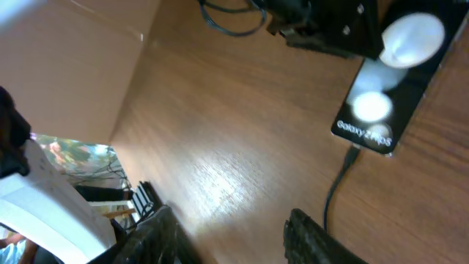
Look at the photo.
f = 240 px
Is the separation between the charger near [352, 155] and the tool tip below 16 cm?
no

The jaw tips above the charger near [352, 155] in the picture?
no

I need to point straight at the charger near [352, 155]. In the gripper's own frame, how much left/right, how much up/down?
right: 13.5 cm, then down: 6.4 cm

